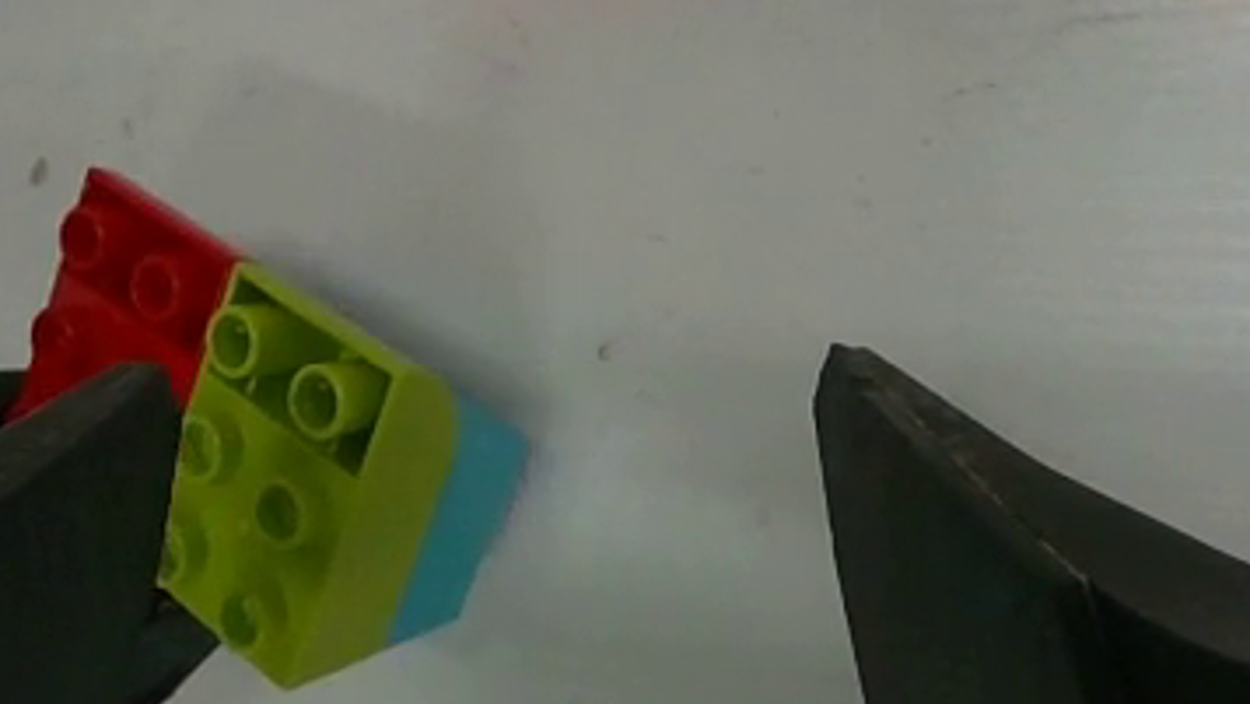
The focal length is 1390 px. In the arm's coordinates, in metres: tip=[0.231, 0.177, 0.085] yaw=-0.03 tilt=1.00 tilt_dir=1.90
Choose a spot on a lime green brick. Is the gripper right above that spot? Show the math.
Lime green brick: pixel (313, 450)
Where the gripper would land: (713, 348)
Error right in the image ≈ -0.033 m
Error up in the image ≈ -0.010 m
Image right, in the arm's axes = (cos(yaw), sin(yaw)) = (cos(-0.03), sin(-0.03)) = (1.000, -0.030)
Image up, in the arm's axes = (-sin(yaw), cos(yaw)) = (0.030, 1.000)
Move = error right × image right + error up × image up = -0.033 × (1.000, -0.030) + (-0.010) × (0.030, 1.000) = (-0.033, -0.009) m
Target = tip + move = (0.231, 0.177) + (-0.033, -0.009) = (0.198, 0.168) m
Distance to move = √((-0.033)² + (-0.009)²) = 0.034 m
Lined up (within 0.02 m)? 0.034 ≥ 0.02, so no
